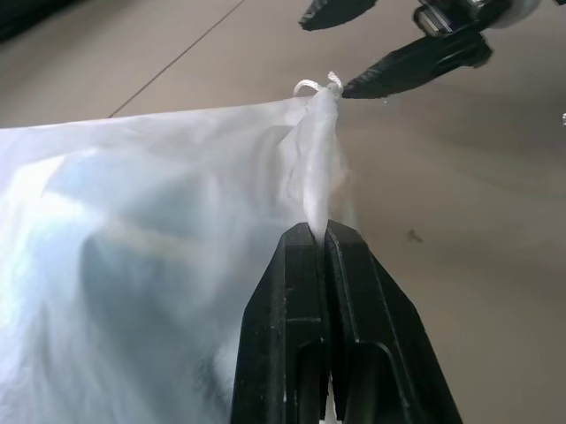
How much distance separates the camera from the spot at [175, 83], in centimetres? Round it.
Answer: Depth: 26 centimetres.
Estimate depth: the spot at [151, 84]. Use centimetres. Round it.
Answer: Its depth is about 26 centimetres.
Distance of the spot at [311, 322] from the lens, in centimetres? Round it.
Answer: I'd say 6 centimetres.
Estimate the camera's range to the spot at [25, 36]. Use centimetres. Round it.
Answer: About 29 centimetres from the camera.
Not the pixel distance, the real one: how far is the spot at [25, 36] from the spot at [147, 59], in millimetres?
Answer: Just about 113 millimetres.
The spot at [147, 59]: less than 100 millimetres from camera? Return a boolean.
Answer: false
